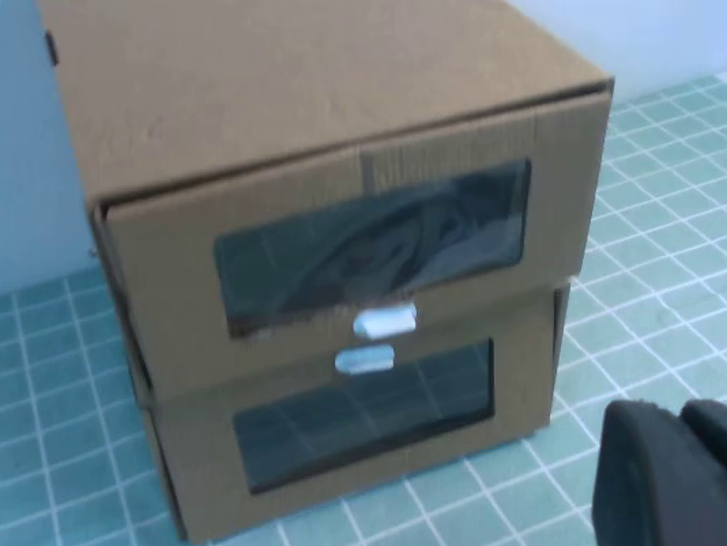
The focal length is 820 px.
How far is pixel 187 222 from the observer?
0.382 metres

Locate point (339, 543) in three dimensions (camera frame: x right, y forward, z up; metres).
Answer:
(-0.016, 0.536, -0.177)

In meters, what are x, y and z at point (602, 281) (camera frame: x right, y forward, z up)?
(0.207, 0.723, -0.007)

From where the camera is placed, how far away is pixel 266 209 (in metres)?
0.393

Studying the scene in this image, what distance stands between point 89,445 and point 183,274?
266mm

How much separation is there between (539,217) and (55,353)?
425mm

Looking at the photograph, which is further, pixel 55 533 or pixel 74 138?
pixel 55 533

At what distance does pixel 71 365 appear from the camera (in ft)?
2.188

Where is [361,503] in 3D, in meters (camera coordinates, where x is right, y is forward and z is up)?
(-0.001, 0.559, -0.157)

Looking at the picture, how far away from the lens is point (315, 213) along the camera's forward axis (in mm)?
408

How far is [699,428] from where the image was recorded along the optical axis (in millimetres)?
107

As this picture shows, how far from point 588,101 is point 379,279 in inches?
5.58

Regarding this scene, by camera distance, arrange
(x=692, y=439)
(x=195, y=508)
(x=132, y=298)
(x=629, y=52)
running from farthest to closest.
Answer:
(x=629, y=52) → (x=195, y=508) → (x=132, y=298) → (x=692, y=439)

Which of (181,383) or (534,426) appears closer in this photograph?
(181,383)

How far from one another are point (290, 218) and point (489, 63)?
0.458 ft

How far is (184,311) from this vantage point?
16.27 inches

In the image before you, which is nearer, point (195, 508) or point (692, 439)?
point (692, 439)

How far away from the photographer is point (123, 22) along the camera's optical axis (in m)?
0.504

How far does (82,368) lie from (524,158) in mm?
412

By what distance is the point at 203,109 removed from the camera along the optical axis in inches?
16.50

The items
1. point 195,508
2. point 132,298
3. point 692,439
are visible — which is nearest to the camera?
point 692,439

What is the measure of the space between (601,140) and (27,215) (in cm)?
49.5

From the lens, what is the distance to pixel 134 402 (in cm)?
63.5
